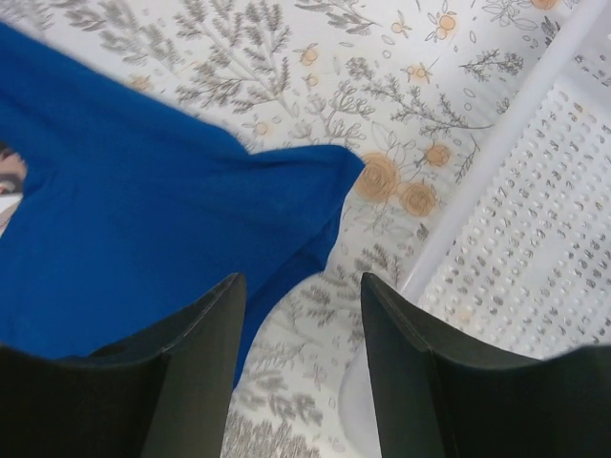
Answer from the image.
Comparing point <114, 367> and point <533, 106>, the more distant object is point <533, 106>.
Comparing point <7, 280> and point <584, 95>, the more distant object is point <584, 95>.
The segment joining point <584, 95> and point <330, 106> has a length of 21.5 cm.
From the lens, the basket seen at <536, 239> is about 31.4 cm away.
The distance between the lens and point <360, 24> is 29.3 cm.
Relative to the camera, point <229, 239> sits at a depth of 27.5 cm.
